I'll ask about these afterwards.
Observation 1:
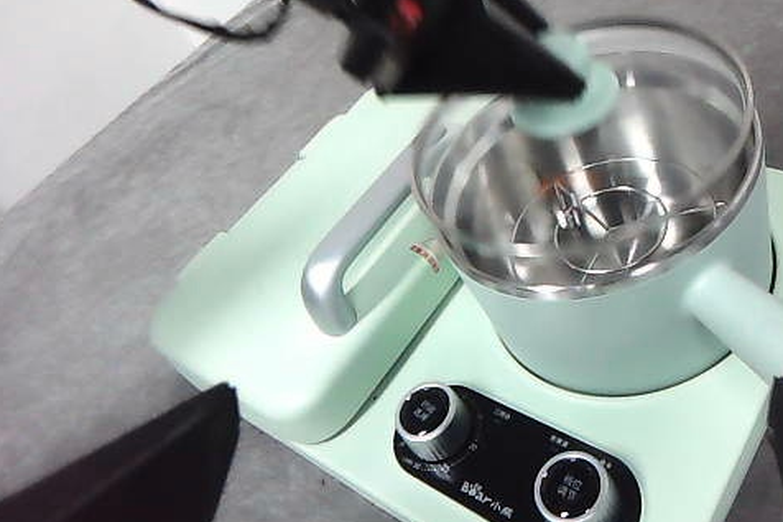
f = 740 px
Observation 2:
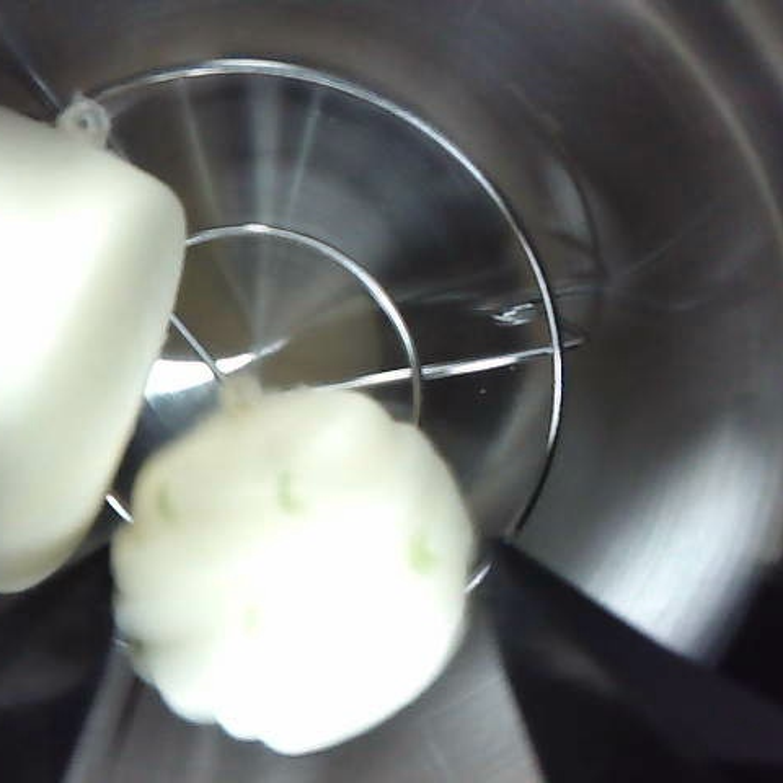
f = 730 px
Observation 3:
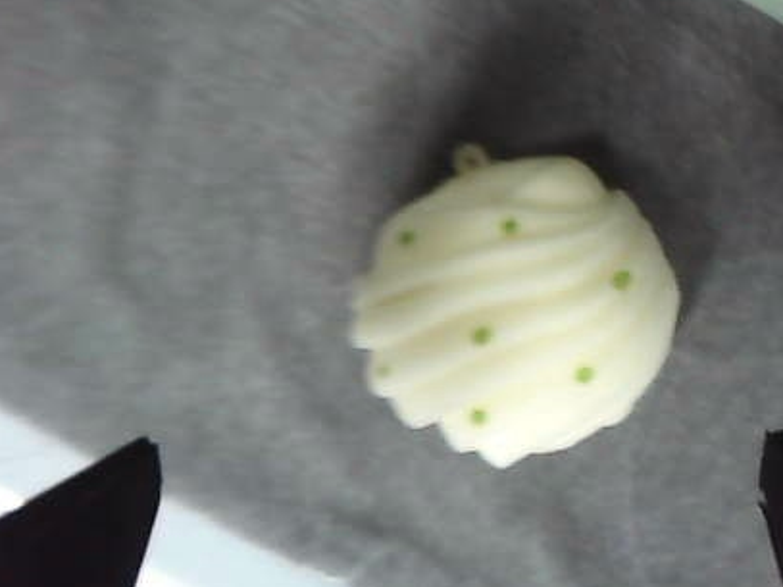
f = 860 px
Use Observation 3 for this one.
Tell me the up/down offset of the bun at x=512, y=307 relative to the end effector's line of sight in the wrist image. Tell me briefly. Estimate: 0.5 in up.
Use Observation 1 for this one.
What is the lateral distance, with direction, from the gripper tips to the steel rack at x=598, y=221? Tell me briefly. Just about 1.7 in right.
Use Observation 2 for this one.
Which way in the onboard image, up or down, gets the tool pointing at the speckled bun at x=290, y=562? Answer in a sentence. It has to go up to point at the speckled bun at x=290, y=562.
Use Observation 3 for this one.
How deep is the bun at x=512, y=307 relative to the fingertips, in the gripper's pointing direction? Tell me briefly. Around 1.0 in forward.
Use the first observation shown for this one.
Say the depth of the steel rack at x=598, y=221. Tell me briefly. Approximately 13.8 in.
